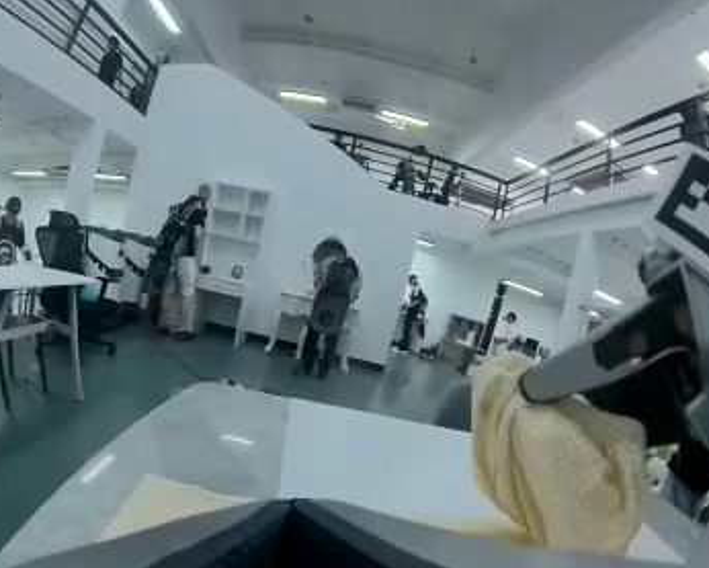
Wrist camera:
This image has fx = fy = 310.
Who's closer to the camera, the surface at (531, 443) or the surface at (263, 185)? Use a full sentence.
In the comparison between the surface at (531, 443) and the surface at (263, 185), the closer to the camera is the surface at (531, 443).
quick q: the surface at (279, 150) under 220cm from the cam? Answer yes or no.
No.
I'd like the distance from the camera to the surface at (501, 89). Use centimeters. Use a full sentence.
The distance between the lens and the surface at (501, 89) is 609.9cm.
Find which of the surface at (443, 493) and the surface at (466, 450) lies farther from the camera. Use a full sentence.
Comparing the surface at (443, 493) with the surface at (466, 450), the object at greater depth is the surface at (466, 450).
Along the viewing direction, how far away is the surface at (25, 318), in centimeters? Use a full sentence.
Judging by eye, the surface at (25, 318) is 115.1cm from the camera.
